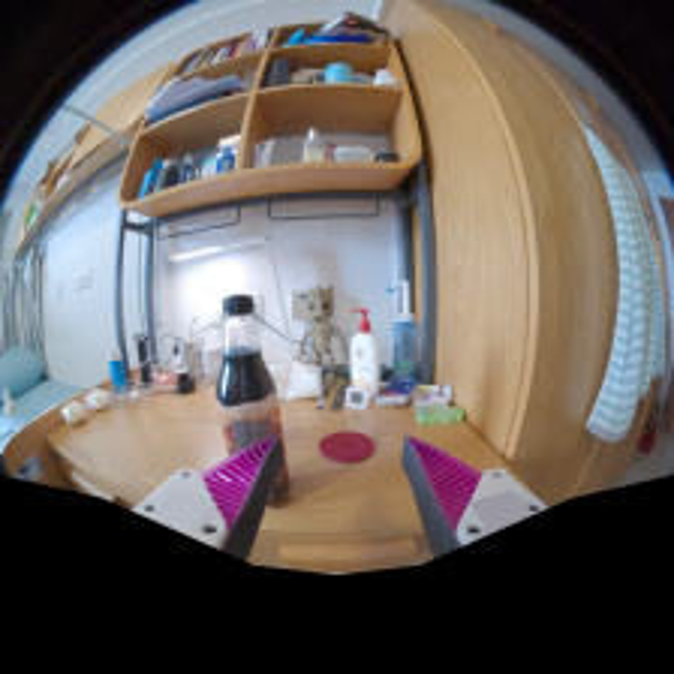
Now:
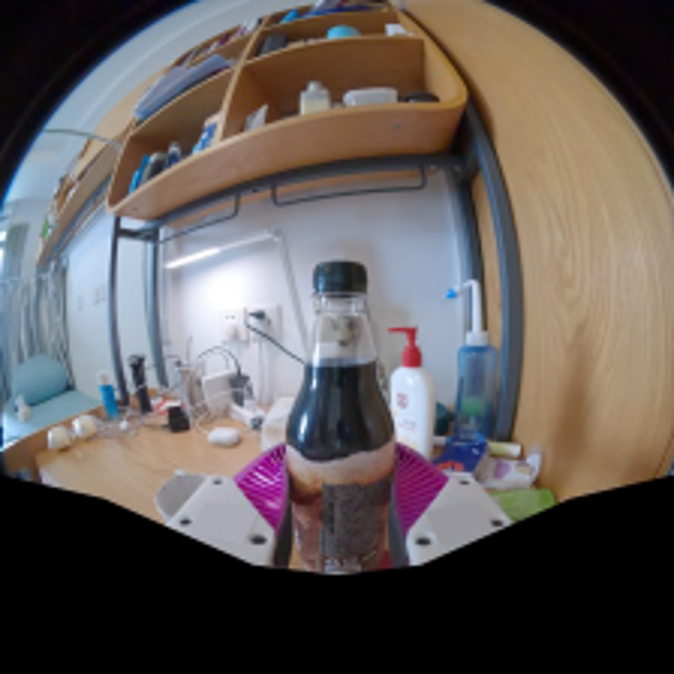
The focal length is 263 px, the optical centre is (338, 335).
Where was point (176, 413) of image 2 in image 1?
[184, 378]
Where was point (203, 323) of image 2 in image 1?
[196, 307]
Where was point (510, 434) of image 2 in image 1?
[431, 379]
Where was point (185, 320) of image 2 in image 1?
[178, 304]
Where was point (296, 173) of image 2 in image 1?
[287, 196]
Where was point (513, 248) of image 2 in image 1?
[432, 262]
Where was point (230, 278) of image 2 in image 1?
[222, 271]
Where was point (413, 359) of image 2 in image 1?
[365, 328]
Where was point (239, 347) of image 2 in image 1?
hidden
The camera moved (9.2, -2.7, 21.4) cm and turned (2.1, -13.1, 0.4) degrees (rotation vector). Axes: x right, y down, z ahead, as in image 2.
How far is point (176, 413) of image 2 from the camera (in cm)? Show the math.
Same point in image 1: (184, 378)
Lens distortion: too large to triangulate
Depth by eye: about 46.4 cm
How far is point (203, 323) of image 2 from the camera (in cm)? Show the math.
Same point in image 1: (196, 307)
Lens distortion: too large to triangulate
Depth by eye: about 66.8 cm
